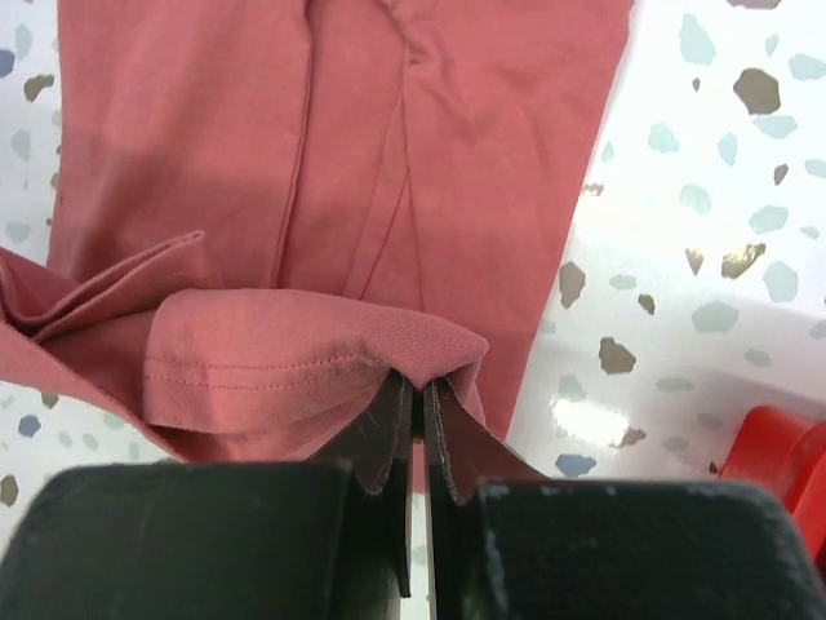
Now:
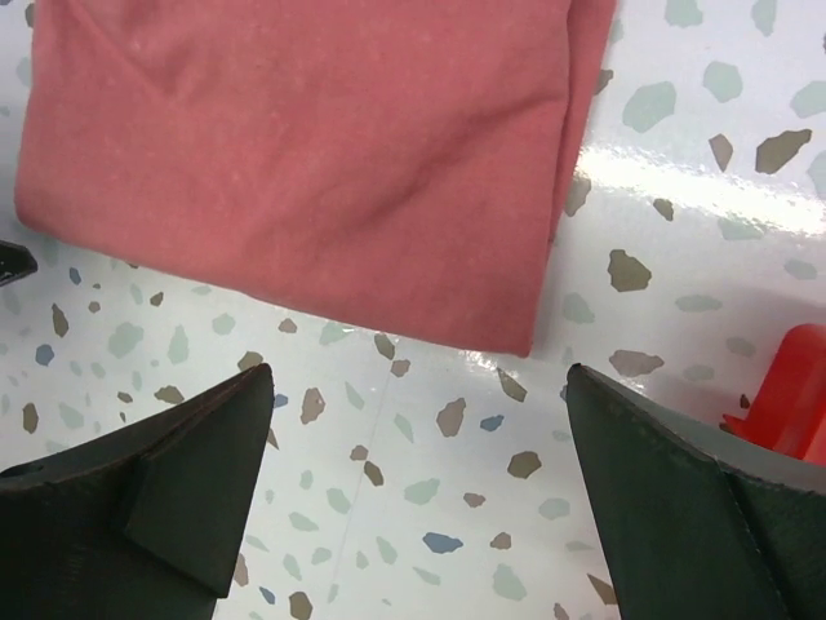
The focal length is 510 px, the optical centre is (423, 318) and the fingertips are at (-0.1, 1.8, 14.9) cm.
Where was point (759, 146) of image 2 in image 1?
[725, 256]
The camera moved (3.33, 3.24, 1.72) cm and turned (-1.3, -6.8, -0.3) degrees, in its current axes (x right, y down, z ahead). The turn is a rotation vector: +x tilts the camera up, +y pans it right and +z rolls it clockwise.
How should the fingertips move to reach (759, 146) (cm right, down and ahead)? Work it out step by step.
Match in image 1: (725, 256)
Lens distortion: small
Without the rotation = (725, 256) rotated by (1.3, 6.8, 0.3) degrees = (815, 240)
Disparity in y = 240 − 146 = 94 px
Pixels from centre = 240 − 318 = -78 px
Depth = (focal length × move down − pixels from centre × move ahead) / disparity = (510 × 3.24 − (-78) × 1.72) / 94 = (1652.4 − (-134.16)) / 94 = 1786.56 / 94 = 19.0 cm
Right of the camera ≈ 12.8 cm
Down from the camera ≈ -6.5 cm
Offset = (right, down, depth) − fingertips = (12.8, -6.5, 19.0) − (-0.1, 1.8, 14.9) = (12.9, -8.3, 4.1) cm
Would the fingertips close on that exact spot? no
